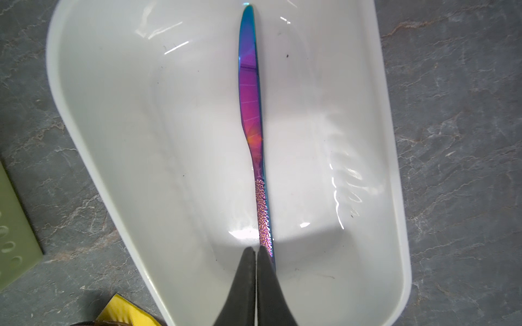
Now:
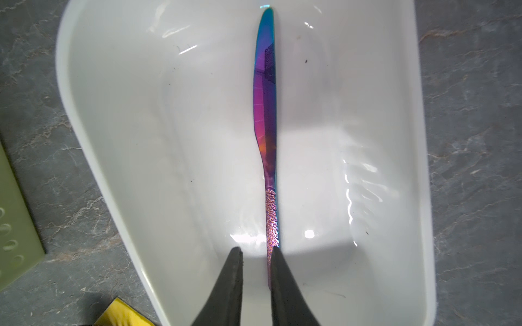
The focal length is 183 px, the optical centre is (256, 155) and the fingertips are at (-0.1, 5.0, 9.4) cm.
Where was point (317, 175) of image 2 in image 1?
[303, 164]
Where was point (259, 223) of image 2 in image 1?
[251, 213]
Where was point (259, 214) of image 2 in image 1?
[250, 204]
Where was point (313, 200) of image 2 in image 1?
[301, 187]
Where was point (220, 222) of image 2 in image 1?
[213, 213]
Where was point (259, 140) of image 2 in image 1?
[247, 132]
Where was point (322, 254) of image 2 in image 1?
[312, 239]
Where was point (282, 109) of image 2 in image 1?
[267, 101]
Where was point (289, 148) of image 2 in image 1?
[276, 139]
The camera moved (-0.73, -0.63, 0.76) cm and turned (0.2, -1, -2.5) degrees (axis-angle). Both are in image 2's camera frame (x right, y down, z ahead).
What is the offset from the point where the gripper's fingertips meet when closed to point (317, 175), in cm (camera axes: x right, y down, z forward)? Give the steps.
Match in image 1: (303, 164)
Lens distortion: small
Without the rotation = (303, 164) rotated by (-0.2, 1, 2.5) degrees = (306, 167)
Disparity in x = 306 - 317 = -11 px
Pixels from centre = 306 - 256 = 50 px
Depth = (focal length * move right - pixels from centre * move ahead) / disparity = (183 * (-0.73) - 50 * 0.76) / (-11) = (-133.59 - 38) / (-11) = -171.59 / (-11) = 15.6 cm
Right of the camera = (x - centre x) * depth / focal length = (317 - 256) * 15.6 / 183 = 5.2 cm
Down from the camera = (y - centre y) * depth / focal length = (175 - 155) * 15.6 / 183 = 1.7 cm
From the fingertips = (right, down, depth) - fingertips = (5.2, 1.7, 15.6) - (-0.1, 5.0, 9.4) = (5.3, -3.3, 6.2) cm
Would closing now pinch that exact spot? no
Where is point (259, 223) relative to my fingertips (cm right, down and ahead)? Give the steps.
Match in image 1: (251, 213)
Lens distortion: small
Without the rotation = (251, 213) rotated by (-0.2, 1, 2.5) degrees = (252, 213)
Disparity in y = 213 - 223 = -10 px
Pixels from centre = 213 - 155 = 58 px
Depth = (focal length * move down - pixels from centre * move ahead) / disparity = (183 * (-0.63) - 58 * 0.76) / (-10) = (-115.29 - 44.08) / (-10) = -159.37 / (-10) = 15.9 cm
Right of the camera: about 0.3 cm
Down from the camera: about 5.5 cm
From the fingertips = (right, down, depth) - fingertips = (0.3, 5.5, 15.9) - (-0.1, 5.0, 9.4) = (0.4, 0.5, 6.5) cm
Would closing now pinch that exact spot? no
